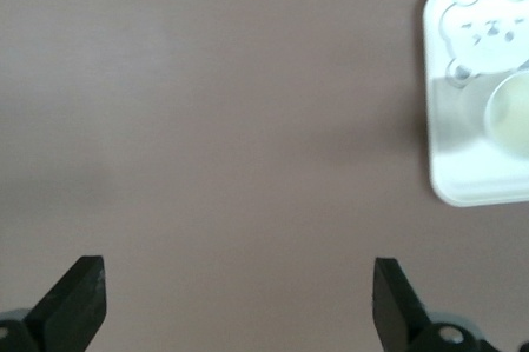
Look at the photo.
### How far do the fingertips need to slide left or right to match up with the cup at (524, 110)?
Looks like 26.4 cm to the right.

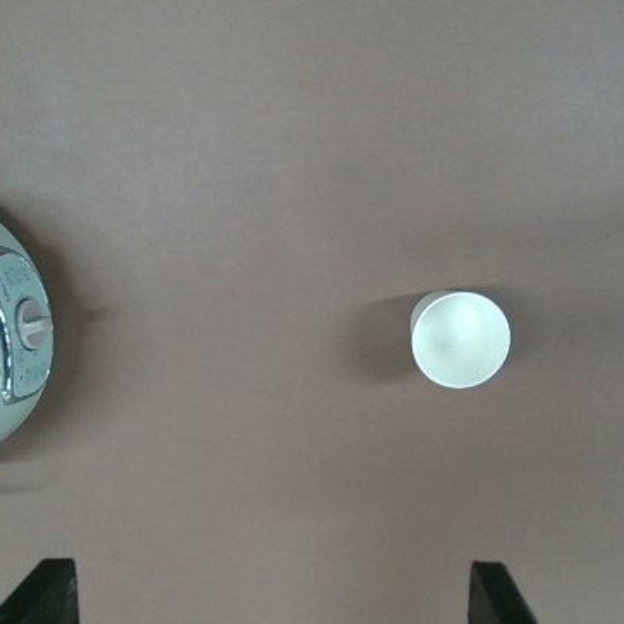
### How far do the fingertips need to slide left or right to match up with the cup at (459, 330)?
Looks like 12.5 cm to the right.

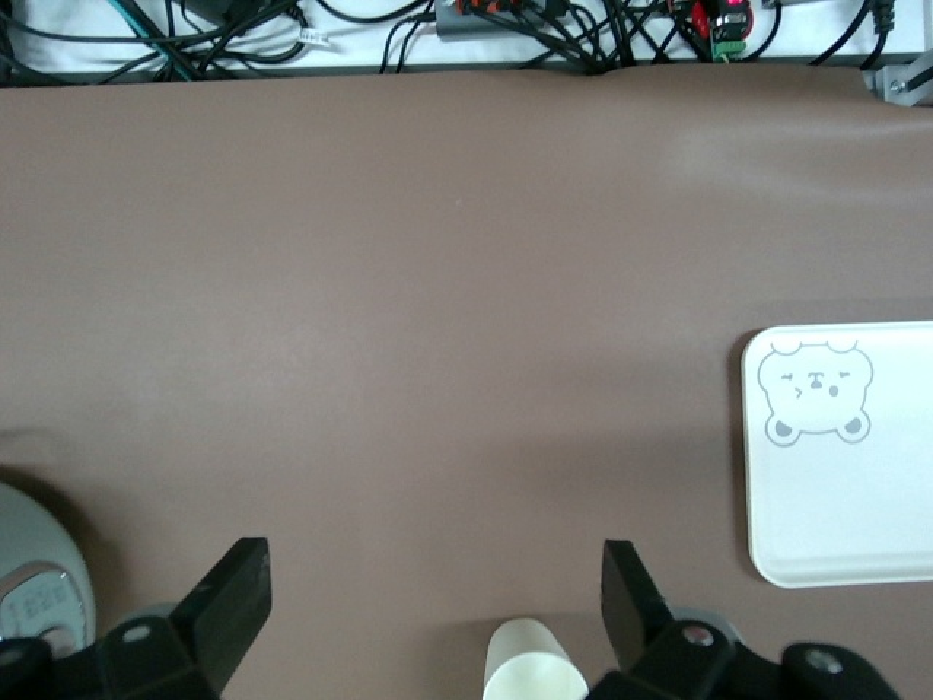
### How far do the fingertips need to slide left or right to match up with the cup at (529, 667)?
Looks like 5.2 cm to the right.

